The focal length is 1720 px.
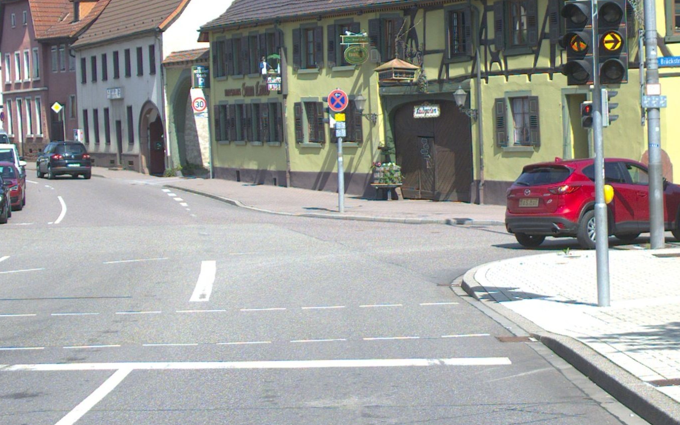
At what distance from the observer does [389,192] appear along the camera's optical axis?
2140 inches

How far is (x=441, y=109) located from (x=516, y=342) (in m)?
36.8

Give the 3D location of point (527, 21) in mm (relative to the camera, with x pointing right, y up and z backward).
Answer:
(5293, 5348, -48316)

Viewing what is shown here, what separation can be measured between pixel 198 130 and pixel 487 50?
25076 millimetres

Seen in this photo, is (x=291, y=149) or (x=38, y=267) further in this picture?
(x=291, y=149)

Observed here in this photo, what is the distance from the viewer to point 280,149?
6255 cm

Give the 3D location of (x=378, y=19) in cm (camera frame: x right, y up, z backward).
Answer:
(124, 620, -5543)

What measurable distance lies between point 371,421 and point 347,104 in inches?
1471

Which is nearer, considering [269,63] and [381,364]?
[381,364]

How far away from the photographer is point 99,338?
16.9m

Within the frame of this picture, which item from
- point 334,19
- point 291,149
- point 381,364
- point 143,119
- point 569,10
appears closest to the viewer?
point 381,364

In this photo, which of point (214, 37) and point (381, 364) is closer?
point (381, 364)

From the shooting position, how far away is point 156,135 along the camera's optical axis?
77.8 metres

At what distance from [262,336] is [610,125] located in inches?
1183

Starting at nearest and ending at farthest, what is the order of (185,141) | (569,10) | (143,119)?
(569,10) < (185,141) < (143,119)

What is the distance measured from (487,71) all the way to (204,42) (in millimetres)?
25795

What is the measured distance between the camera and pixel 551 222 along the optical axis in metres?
31.1

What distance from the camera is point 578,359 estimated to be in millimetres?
14294

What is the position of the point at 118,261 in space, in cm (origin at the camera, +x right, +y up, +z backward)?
(-395, -87, -3076)

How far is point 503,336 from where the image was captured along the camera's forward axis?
16.4 m

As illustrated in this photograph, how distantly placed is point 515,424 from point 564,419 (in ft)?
1.35

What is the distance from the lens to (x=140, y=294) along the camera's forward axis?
75.9 ft

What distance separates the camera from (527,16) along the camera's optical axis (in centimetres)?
4835
